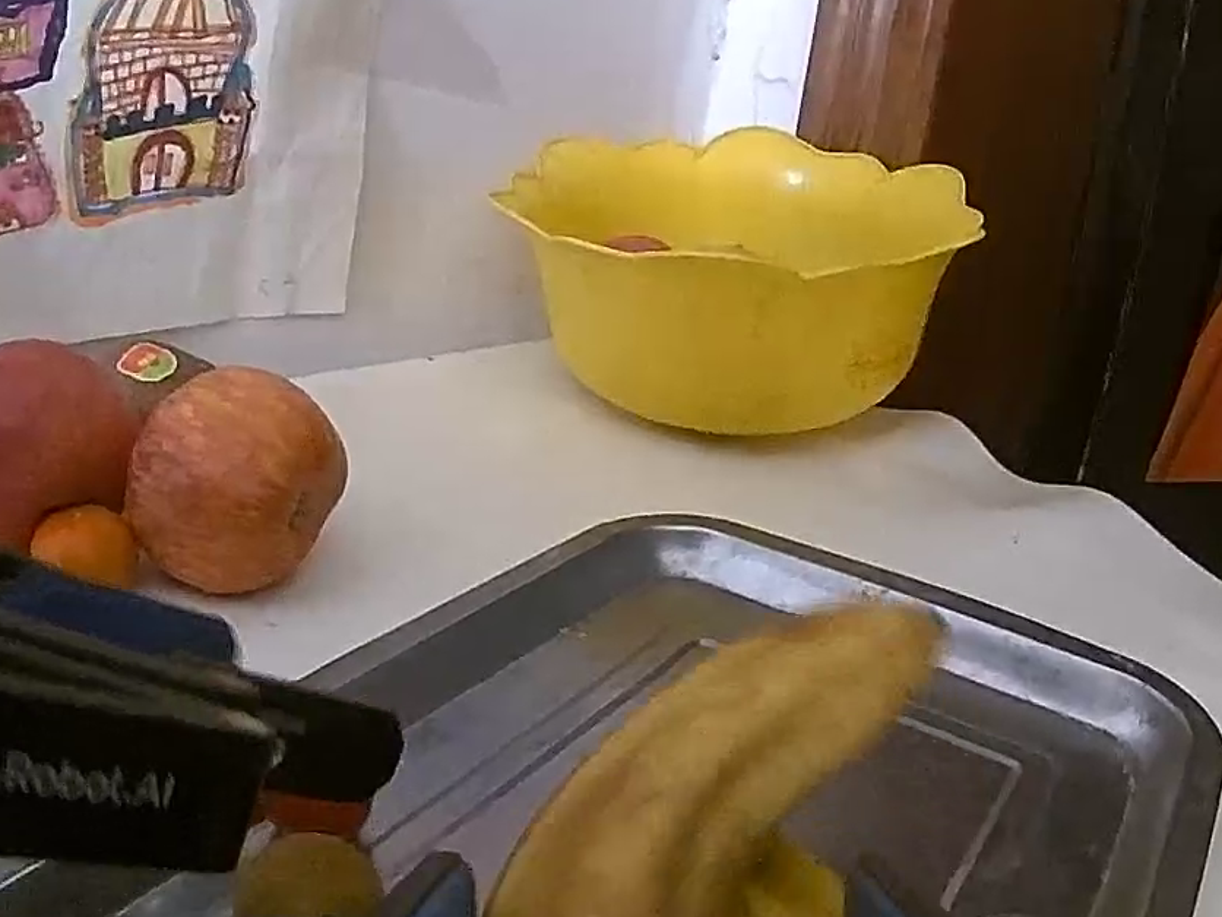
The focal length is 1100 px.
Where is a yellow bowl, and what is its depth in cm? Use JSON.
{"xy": [781, 309], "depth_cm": 40.4}
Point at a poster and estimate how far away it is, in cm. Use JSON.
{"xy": [9, 12], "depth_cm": 30.9}
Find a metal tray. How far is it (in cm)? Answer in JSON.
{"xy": [1050, 778], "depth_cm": 27.9}
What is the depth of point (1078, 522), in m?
0.451
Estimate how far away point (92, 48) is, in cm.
34.3
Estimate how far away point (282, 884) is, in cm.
18.5
